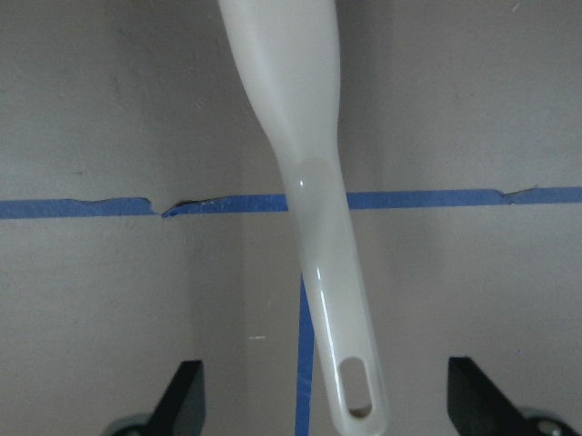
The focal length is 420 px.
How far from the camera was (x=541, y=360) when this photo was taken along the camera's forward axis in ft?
0.960

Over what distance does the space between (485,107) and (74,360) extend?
0.271 meters

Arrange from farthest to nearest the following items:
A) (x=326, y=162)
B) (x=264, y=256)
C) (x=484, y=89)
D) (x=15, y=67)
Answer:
(x=264, y=256) → (x=484, y=89) → (x=15, y=67) → (x=326, y=162)

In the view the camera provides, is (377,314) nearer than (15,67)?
No

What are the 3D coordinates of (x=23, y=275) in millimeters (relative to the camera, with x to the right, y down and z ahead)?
(-147, 33, 224)

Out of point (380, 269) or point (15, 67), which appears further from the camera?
point (380, 269)

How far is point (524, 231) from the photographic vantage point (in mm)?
246

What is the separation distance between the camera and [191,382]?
0.425 ft

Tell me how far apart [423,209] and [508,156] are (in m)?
0.053

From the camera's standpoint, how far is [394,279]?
25.0 cm

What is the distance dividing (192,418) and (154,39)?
6.03 inches

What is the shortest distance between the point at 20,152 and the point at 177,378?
0.140 m

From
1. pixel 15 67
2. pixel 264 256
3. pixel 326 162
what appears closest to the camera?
pixel 326 162

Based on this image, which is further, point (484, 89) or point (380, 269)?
point (380, 269)

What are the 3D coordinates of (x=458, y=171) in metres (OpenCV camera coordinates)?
(0.087, -0.024, 0.226)

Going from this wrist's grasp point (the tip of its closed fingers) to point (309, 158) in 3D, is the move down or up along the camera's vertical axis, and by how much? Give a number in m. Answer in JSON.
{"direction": "up", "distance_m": 0.081}

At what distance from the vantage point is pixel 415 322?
266mm

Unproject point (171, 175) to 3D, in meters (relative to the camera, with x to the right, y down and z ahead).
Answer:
(-0.063, -0.020, 0.210)

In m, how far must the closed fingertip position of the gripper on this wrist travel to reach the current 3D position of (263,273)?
0.090

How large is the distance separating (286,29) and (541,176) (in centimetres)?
17.2

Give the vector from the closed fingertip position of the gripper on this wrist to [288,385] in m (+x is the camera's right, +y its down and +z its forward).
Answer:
(-0.016, 0.053, 0.118)

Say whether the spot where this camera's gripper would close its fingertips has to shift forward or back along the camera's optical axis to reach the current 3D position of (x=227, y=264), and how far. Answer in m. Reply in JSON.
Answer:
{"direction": "forward", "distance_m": 0.075}

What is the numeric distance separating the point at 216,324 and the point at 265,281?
4.2 cm

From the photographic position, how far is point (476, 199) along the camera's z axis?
23.4cm

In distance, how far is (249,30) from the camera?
0.139 meters

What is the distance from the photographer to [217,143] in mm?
206

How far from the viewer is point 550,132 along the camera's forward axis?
22.2 centimetres
